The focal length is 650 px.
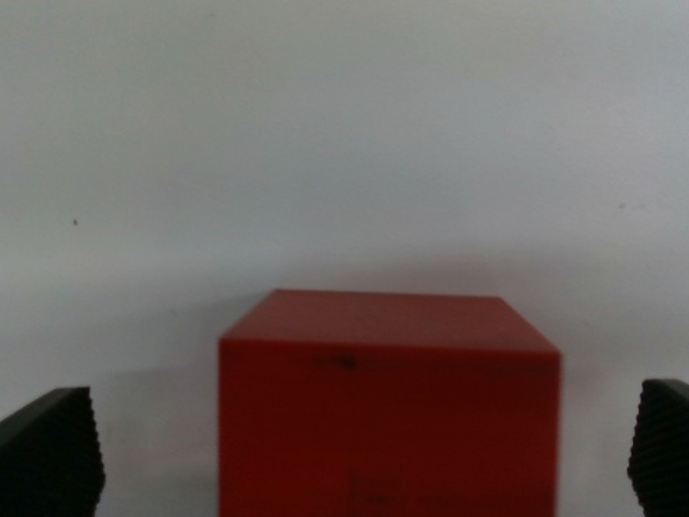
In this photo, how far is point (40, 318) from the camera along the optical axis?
0.515ft

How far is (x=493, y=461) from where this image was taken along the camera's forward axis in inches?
4.08

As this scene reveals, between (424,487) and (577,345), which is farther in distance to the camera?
(577,345)

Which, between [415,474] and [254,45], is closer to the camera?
[415,474]

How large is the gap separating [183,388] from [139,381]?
0.011 m

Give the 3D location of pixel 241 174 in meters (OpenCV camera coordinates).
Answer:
(-0.024, -0.020, 0.152)

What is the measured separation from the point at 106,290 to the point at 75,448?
50mm

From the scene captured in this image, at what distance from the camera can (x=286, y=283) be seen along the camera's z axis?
0.507 ft

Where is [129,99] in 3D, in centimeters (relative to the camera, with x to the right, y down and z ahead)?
(-5.0, -3.7, 15.1)

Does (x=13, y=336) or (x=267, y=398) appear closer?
(x=267, y=398)

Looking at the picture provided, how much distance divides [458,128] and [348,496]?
8.6 cm

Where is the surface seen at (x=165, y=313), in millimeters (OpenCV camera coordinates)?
(-43, 13, 156)

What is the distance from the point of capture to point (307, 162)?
5.96 inches

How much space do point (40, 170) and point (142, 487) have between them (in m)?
0.080

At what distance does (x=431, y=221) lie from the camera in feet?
0.499

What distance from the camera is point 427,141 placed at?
0.493 feet

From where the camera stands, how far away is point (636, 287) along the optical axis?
15.3 centimetres

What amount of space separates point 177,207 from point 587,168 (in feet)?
0.314

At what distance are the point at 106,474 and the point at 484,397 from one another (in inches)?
4.08

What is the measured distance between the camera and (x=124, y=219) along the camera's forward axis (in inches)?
6.06

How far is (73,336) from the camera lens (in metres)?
0.157
